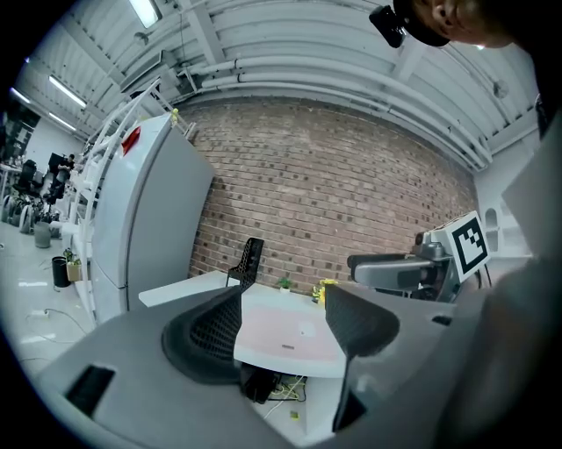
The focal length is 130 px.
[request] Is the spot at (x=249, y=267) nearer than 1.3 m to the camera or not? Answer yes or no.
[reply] yes
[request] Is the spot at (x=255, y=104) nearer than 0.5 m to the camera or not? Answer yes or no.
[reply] no
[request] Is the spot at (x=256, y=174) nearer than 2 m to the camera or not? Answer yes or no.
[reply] yes
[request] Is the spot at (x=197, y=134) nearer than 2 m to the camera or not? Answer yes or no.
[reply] yes
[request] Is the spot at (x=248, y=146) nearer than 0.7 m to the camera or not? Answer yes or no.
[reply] no
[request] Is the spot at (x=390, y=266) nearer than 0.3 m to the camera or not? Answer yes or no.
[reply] yes
